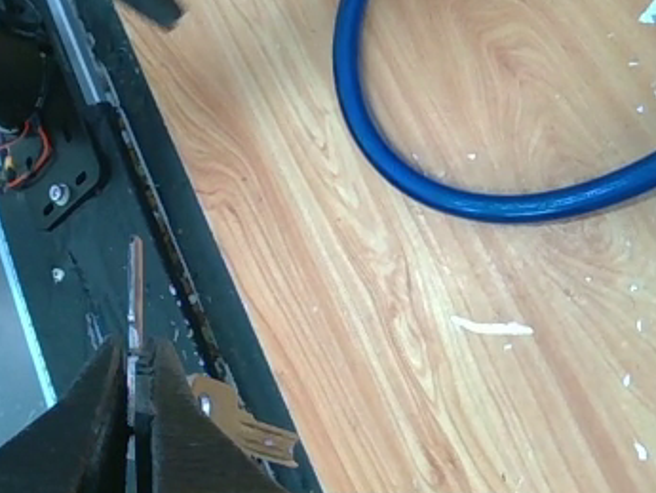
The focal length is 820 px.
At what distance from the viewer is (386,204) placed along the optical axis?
1.284 feet

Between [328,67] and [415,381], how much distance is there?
158 millimetres

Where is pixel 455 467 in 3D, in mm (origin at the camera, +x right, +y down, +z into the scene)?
(53, 95, 366)

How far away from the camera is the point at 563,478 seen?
0.34 metres

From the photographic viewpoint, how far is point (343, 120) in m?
0.40

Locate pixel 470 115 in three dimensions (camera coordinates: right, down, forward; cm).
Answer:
(6.0, -5.7, 37.4)

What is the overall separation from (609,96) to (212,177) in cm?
20.2

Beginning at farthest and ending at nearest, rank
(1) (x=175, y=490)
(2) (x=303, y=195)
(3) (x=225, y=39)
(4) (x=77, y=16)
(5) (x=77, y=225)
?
(4) (x=77, y=16), (5) (x=77, y=225), (3) (x=225, y=39), (2) (x=303, y=195), (1) (x=175, y=490)

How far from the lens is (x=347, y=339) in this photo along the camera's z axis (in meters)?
0.40

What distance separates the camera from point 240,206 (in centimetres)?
43.6

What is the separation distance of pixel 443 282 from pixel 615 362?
0.07 meters

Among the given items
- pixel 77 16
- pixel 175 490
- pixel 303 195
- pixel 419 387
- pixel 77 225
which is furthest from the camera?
pixel 77 16

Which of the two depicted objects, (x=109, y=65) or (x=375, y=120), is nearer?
(x=375, y=120)

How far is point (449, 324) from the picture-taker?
1.221 ft

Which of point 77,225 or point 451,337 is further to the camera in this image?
point 77,225

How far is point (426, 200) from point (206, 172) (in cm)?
13.6

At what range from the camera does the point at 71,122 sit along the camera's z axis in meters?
0.50

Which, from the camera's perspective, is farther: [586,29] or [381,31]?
[381,31]

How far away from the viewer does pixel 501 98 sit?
367mm

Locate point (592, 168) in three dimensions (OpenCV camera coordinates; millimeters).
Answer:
(101, -31, 347)

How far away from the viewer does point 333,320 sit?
1.320ft

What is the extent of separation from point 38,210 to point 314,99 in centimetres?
21.2

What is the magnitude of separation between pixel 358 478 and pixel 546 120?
0.586 ft
